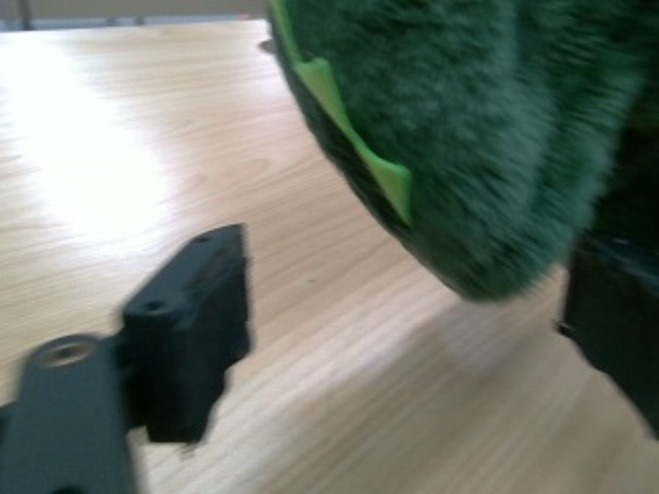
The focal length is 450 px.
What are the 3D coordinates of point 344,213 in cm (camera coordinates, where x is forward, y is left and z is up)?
(25.1, -0.9, 1.9)

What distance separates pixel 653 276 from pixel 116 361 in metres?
0.087

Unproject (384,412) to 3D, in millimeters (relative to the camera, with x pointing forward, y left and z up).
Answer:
(163, -20, -61)

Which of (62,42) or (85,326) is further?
(62,42)

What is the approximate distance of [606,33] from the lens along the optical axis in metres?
0.080

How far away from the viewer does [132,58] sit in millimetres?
366

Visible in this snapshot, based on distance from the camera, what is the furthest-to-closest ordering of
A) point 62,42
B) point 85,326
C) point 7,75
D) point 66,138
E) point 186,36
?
point 186,36, point 62,42, point 7,75, point 66,138, point 85,326

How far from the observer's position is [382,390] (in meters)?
0.170

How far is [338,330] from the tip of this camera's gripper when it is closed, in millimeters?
87

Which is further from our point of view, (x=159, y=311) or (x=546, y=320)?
(x=546, y=320)

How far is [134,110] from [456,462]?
0.283 metres

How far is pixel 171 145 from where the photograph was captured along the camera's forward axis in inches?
10.94

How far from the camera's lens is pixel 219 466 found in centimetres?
14.3

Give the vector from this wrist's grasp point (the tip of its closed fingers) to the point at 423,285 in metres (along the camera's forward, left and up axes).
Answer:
(0.106, -0.028, -0.017)

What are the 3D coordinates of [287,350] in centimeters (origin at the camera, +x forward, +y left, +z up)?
(17.8, 1.6, -4.1)

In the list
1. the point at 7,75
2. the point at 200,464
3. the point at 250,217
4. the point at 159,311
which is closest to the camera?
the point at 159,311

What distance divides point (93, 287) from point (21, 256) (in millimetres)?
36

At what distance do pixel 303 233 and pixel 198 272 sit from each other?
155mm

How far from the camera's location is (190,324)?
0.070m

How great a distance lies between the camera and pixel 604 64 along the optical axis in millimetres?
81

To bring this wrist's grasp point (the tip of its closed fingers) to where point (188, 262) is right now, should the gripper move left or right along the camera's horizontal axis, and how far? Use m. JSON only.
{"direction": "left", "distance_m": 0.044}

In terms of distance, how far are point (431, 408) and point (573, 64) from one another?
129 millimetres

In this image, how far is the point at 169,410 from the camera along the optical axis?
0.073 metres

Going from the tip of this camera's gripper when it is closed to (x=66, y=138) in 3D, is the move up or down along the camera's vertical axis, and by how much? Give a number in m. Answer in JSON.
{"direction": "up", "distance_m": 0.064}

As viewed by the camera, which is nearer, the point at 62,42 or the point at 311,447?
the point at 311,447

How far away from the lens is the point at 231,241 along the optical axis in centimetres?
9.3

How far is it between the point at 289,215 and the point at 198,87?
0.163m
